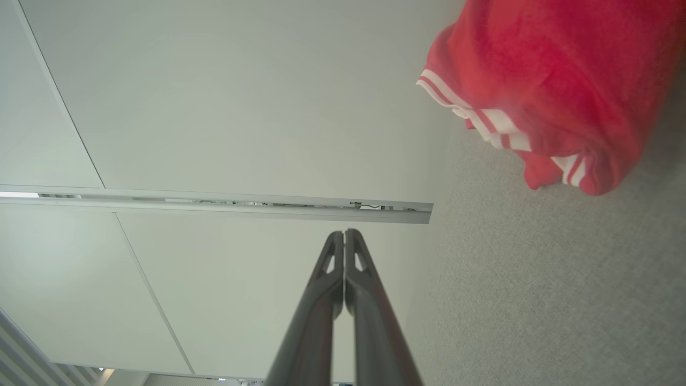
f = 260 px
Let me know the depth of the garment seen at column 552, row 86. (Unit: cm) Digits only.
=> 13.0
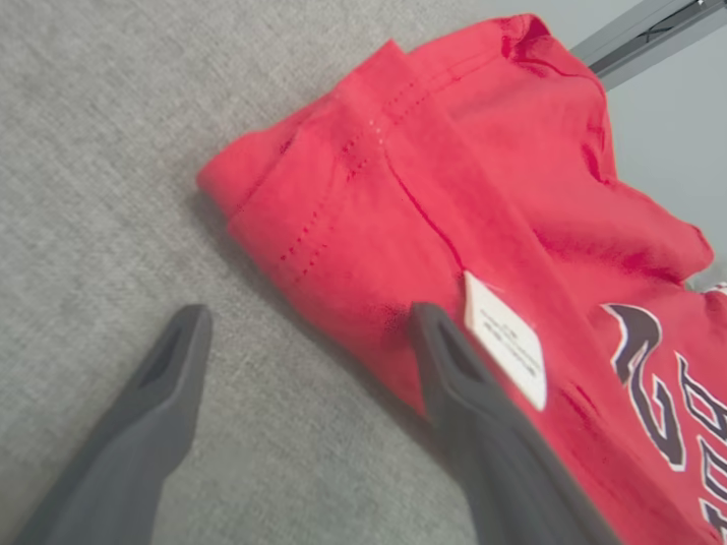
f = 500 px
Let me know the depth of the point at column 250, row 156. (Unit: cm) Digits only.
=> 9.9
